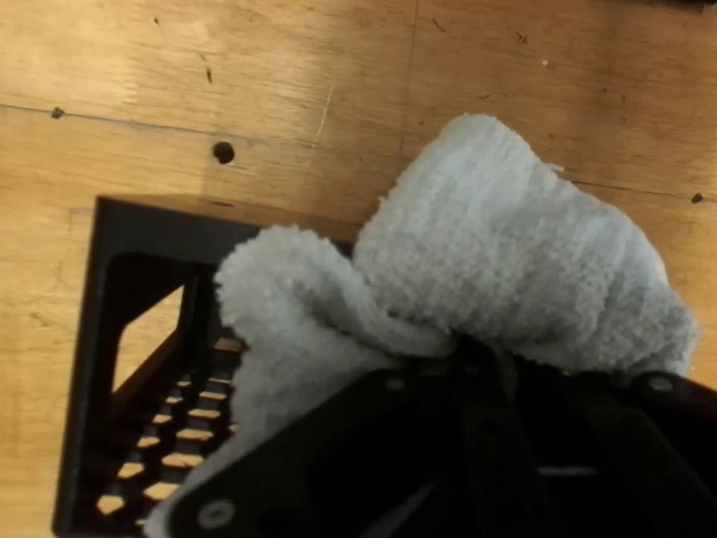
**Question:** Depth estimate for the point at [72, 209], please. I need it in inches.
**Answer:** Roughly 9.7 inches from the viewpoint.

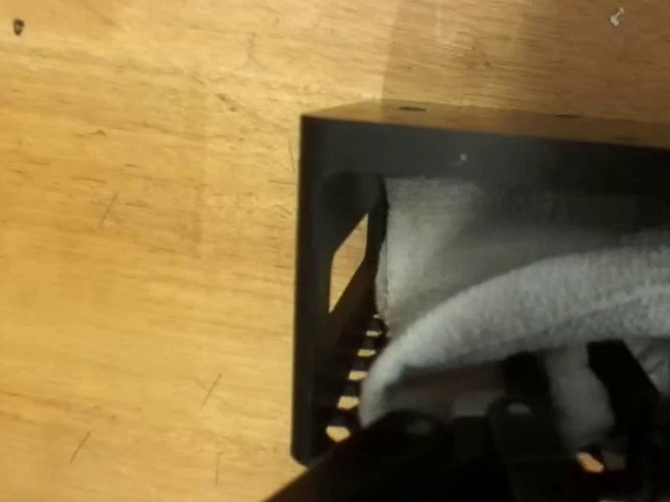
**Question:** Depth estimate for the towel at pixel [545, 304], please. I need it in inches.
**Answer:** Roughly 5.6 inches from the viewpoint.

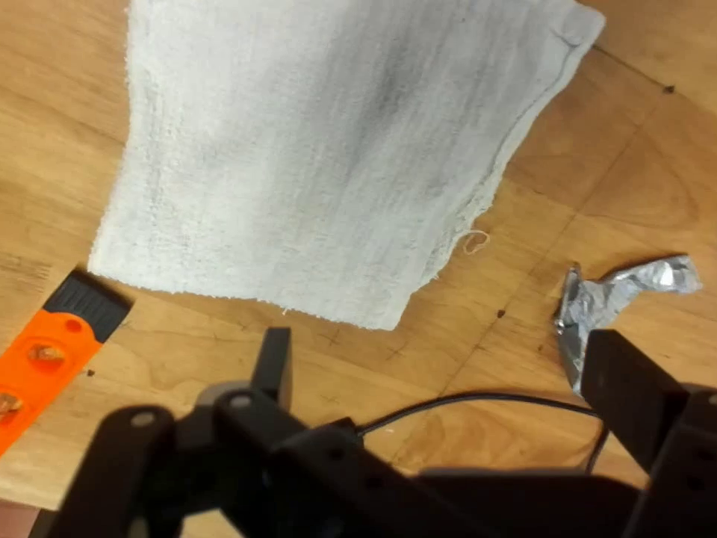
**Question:** Depth estimate for the orange level at pixel [10, 403], please. I need it in inches.
**Answer:** Roughly 13.7 inches from the viewpoint.

